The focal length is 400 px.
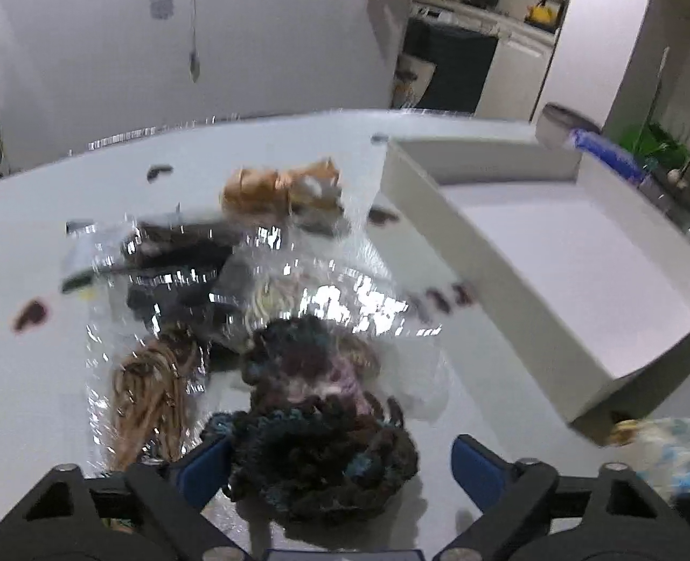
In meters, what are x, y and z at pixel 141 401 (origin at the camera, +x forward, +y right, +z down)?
(0.176, -0.102, 0.057)

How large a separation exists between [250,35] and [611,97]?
59.84 inches

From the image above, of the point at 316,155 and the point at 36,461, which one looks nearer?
the point at 36,461

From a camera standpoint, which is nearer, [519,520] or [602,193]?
[519,520]

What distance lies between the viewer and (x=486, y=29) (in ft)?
6.531

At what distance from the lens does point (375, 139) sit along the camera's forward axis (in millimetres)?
472

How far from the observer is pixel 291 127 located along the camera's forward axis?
1.548 feet

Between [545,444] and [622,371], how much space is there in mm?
112

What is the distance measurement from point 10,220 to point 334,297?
1.165 ft

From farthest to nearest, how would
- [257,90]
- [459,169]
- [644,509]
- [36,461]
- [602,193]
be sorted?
[257,90]
[602,193]
[459,169]
[36,461]
[644,509]

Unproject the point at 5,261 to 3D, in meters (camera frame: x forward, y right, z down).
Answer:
(0.263, -0.298, -0.033)

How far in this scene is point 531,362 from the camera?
242mm

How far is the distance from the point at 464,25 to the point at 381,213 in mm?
2521

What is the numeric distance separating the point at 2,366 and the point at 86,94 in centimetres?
94.2

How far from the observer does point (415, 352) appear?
24.4cm

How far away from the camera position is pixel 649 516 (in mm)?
60

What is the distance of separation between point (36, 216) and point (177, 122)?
0.787 metres

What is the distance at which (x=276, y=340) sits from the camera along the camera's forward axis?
164 mm

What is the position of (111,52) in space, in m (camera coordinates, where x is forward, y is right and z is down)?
(0.771, -0.574, -0.609)

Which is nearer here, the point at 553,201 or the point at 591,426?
the point at 591,426

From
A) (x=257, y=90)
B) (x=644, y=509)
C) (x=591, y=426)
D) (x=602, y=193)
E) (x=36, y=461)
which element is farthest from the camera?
(x=257, y=90)

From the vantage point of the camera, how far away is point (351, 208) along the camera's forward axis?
1.151 ft

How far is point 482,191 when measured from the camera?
0.410 metres
